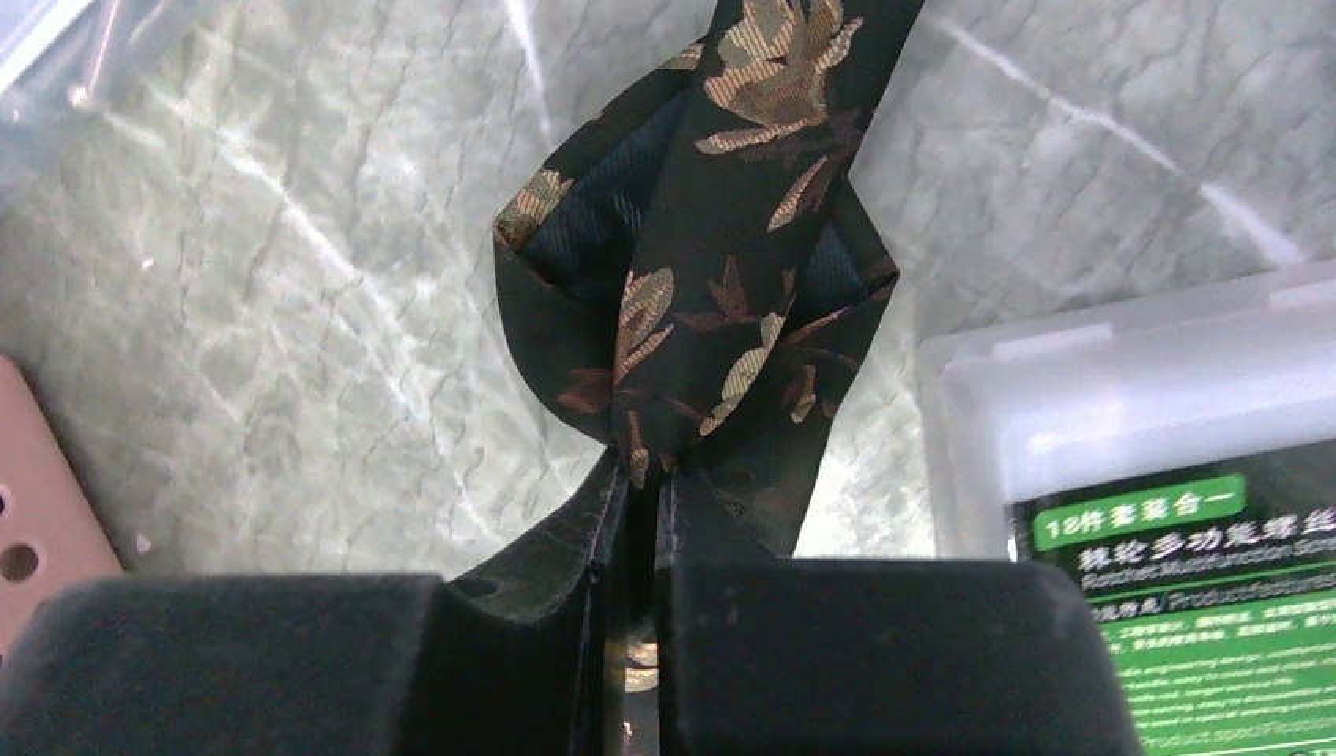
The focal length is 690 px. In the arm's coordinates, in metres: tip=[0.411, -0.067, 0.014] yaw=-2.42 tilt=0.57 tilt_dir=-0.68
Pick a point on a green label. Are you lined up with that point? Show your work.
Green label: pixel (1204, 500)
Going straight down, the gripper lands at: (654, 460)
Offset right in the picture ≈ 0.091 m
Offset up in the picture ≈ 0.013 m, ignoring height (the point only appears below the landing spot because of the viewpoint)
Picture right, in the arm's axes = (cos(yaw), sin(yaw)) = (cos(-2.42), sin(-2.42)) = (-0.751, -0.661)
Picture up, in the arm's axes = (-sin(yaw), cos(yaw)) = (0.661, -0.751)
Move = offset right × picture right + offset up × picture up = 0.091 × (-0.751, -0.661) + 0.013 × (0.661, -0.751) = (-0.060, -0.070) m
Target = tip + move = (0.411, -0.067) + (-0.060, -0.070) = (0.351, -0.137) m
Distance to move = √((-0.060)² + (-0.070)²) = 0.092 m
Lined up (within 0.02 m)? 0.092 ≥ 0.02, so no
